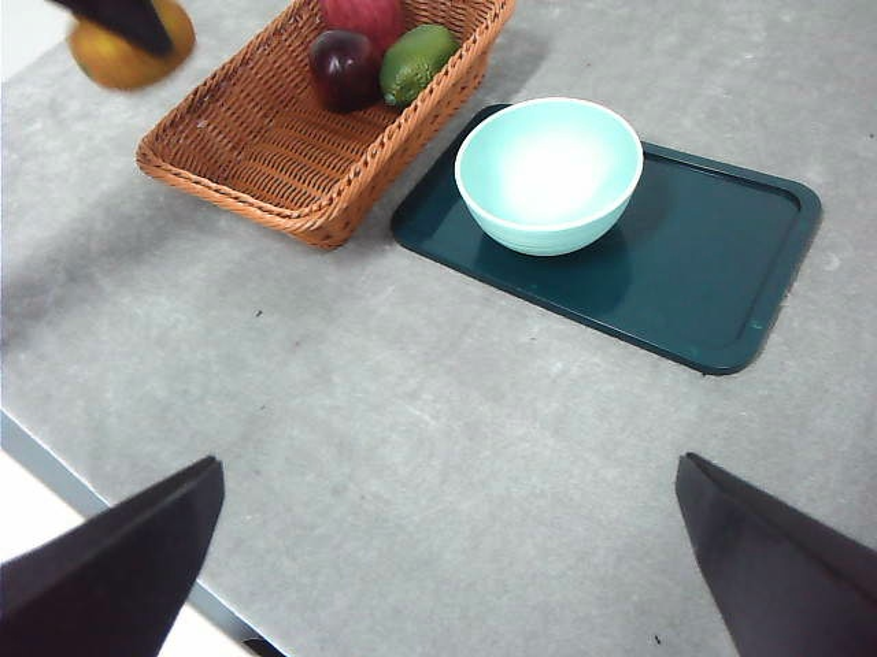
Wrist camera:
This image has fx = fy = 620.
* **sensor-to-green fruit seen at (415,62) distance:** 48.3 cm.
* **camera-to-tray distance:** 40.3 cm.
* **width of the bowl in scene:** 12.1 cm.
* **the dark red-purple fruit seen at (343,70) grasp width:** 5.6 cm.
